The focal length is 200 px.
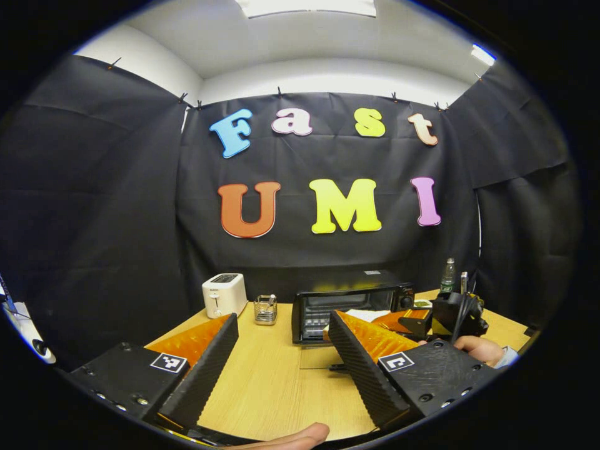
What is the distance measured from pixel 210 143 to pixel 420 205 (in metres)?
1.172

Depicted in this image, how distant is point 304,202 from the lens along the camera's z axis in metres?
0.905

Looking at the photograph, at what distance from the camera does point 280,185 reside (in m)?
0.921

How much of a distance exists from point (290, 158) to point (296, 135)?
0.155m

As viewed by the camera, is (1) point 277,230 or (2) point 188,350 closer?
(2) point 188,350

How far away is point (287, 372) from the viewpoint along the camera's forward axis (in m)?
0.335

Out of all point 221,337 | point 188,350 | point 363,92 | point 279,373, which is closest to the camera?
point 188,350

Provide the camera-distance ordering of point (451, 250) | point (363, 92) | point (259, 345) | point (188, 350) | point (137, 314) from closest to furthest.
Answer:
point (188, 350) < point (259, 345) < point (137, 314) < point (451, 250) < point (363, 92)

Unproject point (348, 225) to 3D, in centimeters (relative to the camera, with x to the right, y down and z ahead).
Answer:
(22.2, 0.1, 89.5)

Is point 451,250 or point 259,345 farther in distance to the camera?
point 451,250

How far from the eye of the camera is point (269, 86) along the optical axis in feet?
3.428

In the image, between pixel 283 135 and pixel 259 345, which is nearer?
pixel 259 345

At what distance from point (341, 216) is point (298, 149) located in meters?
0.437

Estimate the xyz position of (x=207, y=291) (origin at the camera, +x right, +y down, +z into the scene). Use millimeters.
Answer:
(-305, 253, 582)

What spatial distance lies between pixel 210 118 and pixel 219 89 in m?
0.430

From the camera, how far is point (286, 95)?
3.199 feet

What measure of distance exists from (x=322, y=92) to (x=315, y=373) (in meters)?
1.461

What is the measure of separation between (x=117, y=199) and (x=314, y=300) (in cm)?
89.1

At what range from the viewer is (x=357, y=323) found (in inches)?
4.58

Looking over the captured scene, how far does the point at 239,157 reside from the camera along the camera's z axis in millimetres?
938

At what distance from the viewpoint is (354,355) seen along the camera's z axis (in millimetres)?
84

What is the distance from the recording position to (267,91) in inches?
40.94

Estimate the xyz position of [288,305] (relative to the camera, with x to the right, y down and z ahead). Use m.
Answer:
(-0.044, 0.384, 0.771)
